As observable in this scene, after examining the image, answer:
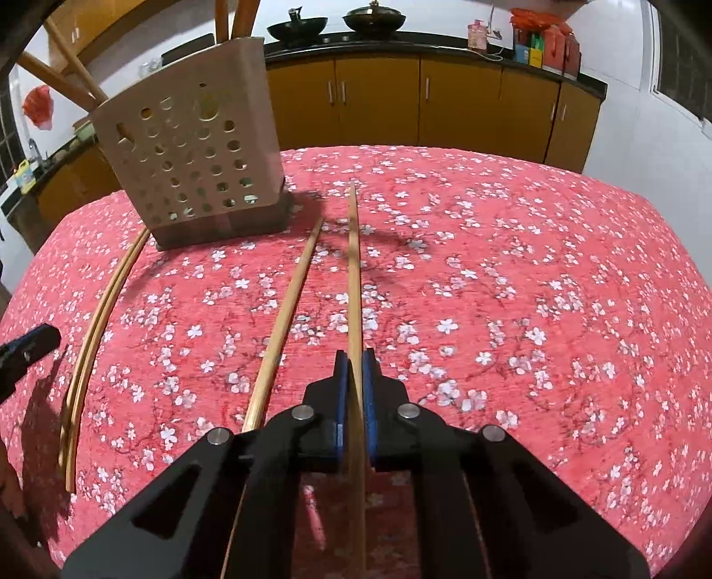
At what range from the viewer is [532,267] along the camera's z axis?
16.7 cm

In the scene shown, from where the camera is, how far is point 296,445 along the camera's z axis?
62 mm

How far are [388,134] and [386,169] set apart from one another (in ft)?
3.688

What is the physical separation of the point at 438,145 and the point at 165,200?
136.5 cm

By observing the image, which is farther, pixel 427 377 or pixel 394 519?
pixel 427 377

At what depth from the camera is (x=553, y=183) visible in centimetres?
25.3

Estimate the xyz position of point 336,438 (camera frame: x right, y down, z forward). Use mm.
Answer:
(-5, 39, 65)

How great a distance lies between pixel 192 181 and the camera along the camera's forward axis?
15.9cm

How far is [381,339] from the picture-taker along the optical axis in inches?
5.47

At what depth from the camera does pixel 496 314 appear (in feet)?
0.472

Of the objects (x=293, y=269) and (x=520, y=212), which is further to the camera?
(x=520, y=212)

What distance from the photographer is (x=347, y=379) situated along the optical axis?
97mm

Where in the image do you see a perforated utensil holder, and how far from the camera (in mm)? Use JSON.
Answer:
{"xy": [191, 164], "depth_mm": 147}

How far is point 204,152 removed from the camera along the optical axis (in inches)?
5.63

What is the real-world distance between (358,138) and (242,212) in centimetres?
121.8

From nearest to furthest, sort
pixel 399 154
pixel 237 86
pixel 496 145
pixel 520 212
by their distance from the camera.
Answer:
pixel 237 86, pixel 520 212, pixel 399 154, pixel 496 145

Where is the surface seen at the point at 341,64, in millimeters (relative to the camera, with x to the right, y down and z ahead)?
(-61, -976, 897)

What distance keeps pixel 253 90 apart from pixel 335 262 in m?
0.123
